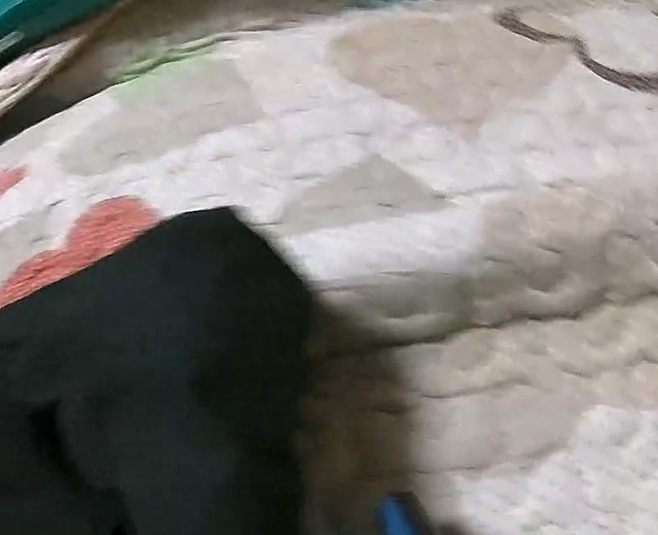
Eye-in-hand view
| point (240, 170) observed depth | 22.1 cm |
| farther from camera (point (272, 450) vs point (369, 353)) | point (369, 353) |
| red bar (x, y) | not in frame |
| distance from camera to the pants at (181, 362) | 11.5 cm |
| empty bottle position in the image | not found |
